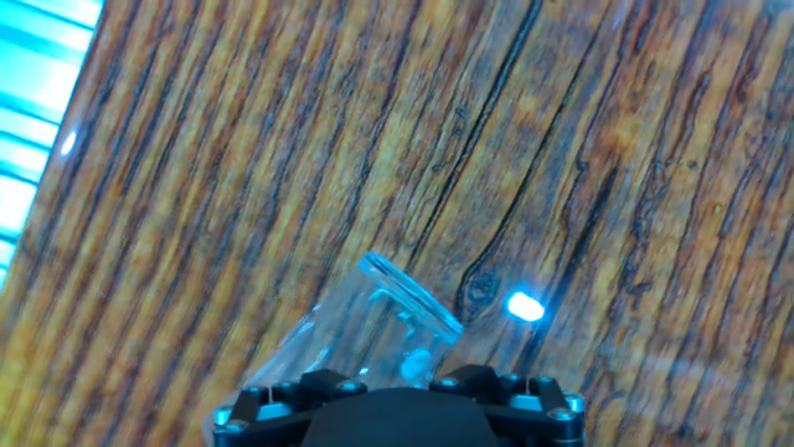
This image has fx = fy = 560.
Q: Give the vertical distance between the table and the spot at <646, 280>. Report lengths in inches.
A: Its height is 0.0in.
